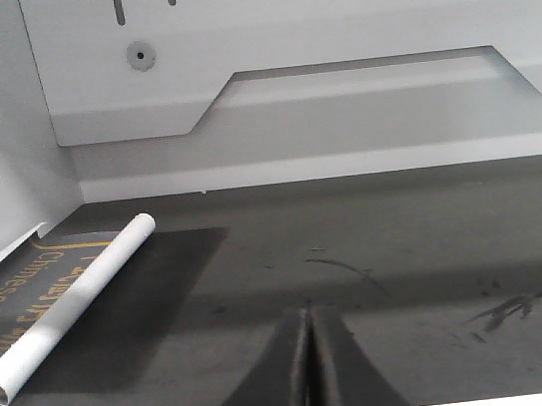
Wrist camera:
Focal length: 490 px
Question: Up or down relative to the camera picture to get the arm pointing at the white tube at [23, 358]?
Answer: down

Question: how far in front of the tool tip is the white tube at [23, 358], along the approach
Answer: 28.7 cm

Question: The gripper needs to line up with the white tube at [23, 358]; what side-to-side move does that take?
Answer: 26.1 cm left

